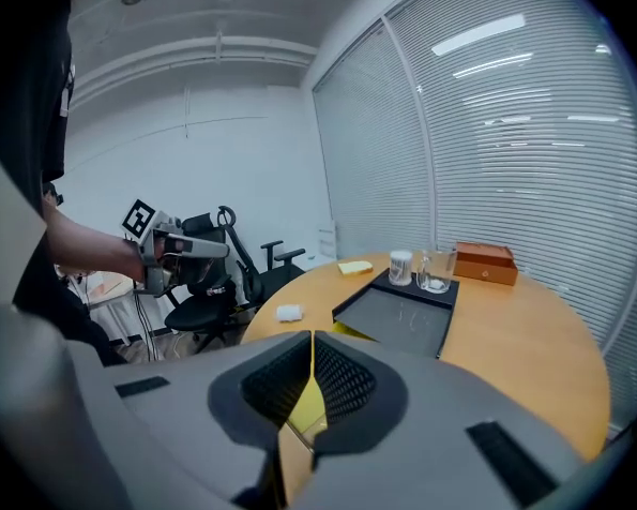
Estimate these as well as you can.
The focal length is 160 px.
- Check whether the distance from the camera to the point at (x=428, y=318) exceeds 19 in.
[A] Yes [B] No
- [B] No
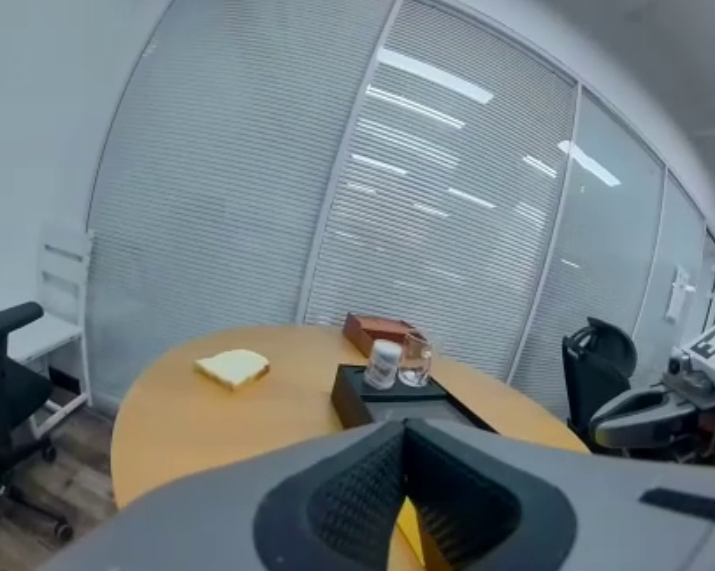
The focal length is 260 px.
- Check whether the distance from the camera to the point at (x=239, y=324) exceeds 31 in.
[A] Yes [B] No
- [A] Yes
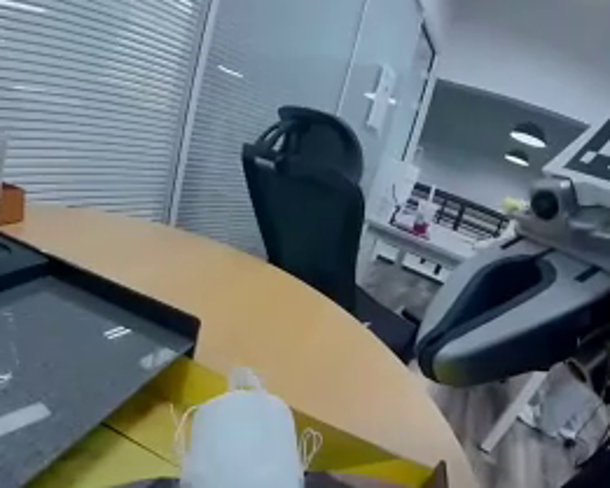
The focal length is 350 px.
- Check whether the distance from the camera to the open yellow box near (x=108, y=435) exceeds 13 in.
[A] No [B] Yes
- [A] No
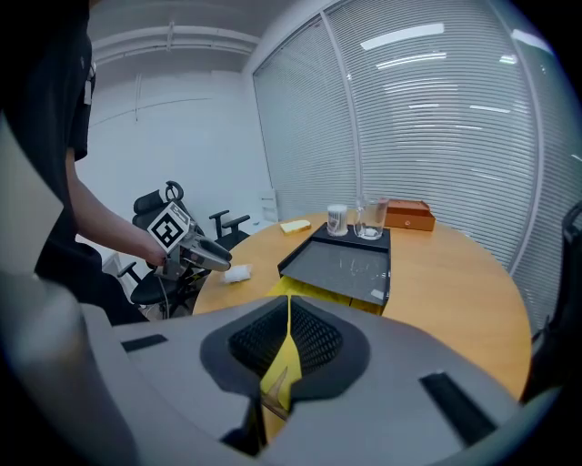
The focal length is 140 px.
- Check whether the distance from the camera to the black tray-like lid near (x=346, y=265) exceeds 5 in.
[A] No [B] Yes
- [B] Yes
